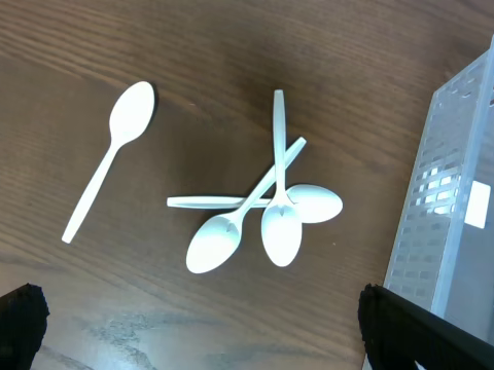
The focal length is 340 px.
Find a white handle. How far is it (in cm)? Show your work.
Pixel: (92, 189)
Endpoints: (66, 241), (113, 146)
Apparent size = √((113 − 66)² + (241 − 146)²) = 106 px
Real size ≈ 10.1 cm
Depth = focal length × real size / apparent size = 340 × 10.1 / 106 = 32.4 cm
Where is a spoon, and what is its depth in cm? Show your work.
Pixel: (133, 108)
Endpoints: (74, 209), (150, 83)
Apparent size = √((150 − 74)² + (209 − 83)²) = 147 px
Real size ≈ 14.1 cm
Depth = focal length × real size / apparent size = 340 × 14.1 / 147 = 32.6 cm
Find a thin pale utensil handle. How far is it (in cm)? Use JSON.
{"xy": [295, 148], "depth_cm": 33.0}
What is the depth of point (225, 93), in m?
0.34
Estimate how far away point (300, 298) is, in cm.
30.6
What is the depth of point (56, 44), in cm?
34.7
